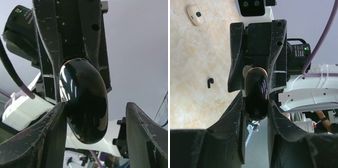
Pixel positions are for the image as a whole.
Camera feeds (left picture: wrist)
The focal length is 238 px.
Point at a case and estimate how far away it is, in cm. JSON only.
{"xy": [84, 100], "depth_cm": 14.0}
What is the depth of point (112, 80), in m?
0.796
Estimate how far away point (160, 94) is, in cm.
79.8
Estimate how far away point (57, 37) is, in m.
0.212
